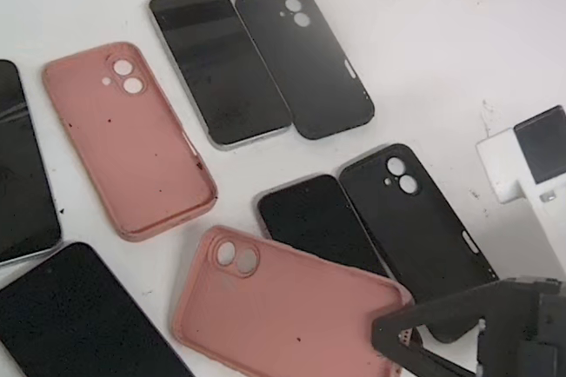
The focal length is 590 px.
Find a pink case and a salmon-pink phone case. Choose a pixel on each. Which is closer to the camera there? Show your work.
Pink case: at (283, 322), depth ~ 35.3 cm
Salmon-pink phone case: at (143, 163), depth ~ 42.7 cm
Comparison: 35.3 < 42.7
Closer: pink case
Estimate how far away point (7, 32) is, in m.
0.448
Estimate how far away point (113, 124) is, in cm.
43.5
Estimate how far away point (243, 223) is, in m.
0.430
